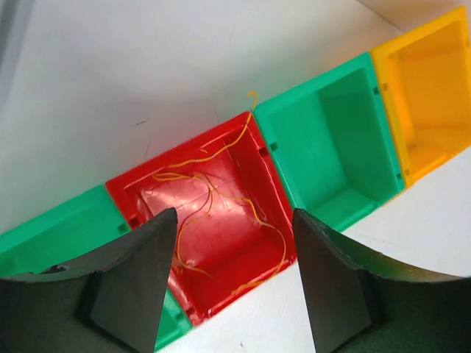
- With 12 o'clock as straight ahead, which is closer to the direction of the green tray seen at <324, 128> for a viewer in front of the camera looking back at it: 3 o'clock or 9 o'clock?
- 9 o'clock.
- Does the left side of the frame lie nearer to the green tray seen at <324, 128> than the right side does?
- No.
